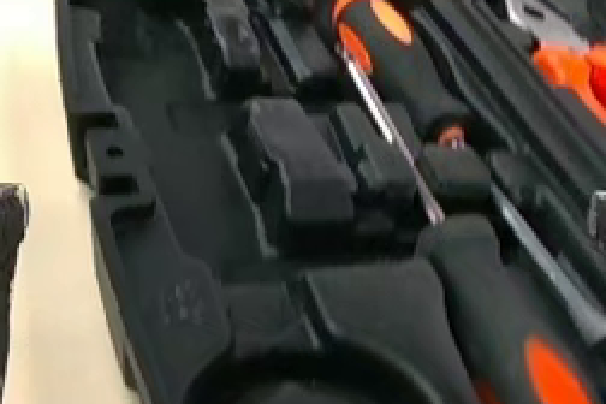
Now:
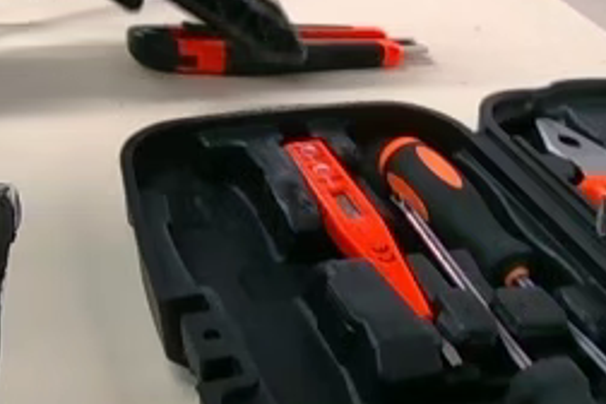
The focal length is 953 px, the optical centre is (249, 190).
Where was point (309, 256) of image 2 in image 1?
[239, 94]
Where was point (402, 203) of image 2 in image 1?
[346, 52]
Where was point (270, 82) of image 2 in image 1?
out of view
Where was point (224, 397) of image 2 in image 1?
[115, 213]
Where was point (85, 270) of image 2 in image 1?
[10, 86]
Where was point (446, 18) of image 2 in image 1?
out of view
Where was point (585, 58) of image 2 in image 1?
out of view
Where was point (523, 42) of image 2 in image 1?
out of view
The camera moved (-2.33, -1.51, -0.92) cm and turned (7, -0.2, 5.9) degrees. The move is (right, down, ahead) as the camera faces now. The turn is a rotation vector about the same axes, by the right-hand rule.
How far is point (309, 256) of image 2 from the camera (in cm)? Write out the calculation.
Match in image 1: (239, 94)
Lens distortion: small
With the camera's turn undone = (239, 94) rotated by (-7, 0.2, -5.9) degrees = (239, 212)
Disparity in x = 239 - 309 = -70 px
Pixels from centre = 239 - 249 = -10 px
Depth = (focal length × move right - pixels from centre × move ahead) / disparity = (953 × (-2.33) - (-10) × (-0.92)) / (-70) = (-2220.49 - 9.2) / (-70) = -2229.69 / (-70) = 31.9 cm
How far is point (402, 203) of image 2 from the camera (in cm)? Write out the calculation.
Match in image 1: (346, 52)
Lens distortion: small
With the camera's turn undone = (346, 52) rotated by (-7, 0.2, -5.9) degrees = (340, 160)
Disparity in x = 340 - 402 = -62 px
Pixels from centre = 340 - 249 = 91 px
Depth = (focal length × move right - pixels from centre × move ahead) / disparity = (953 × (-2.33) - 91 × (-0.92)) / (-62) = (-2220.49 - (-83.72)) / (-62) = -2136.77 / (-62) = 34.5 cm
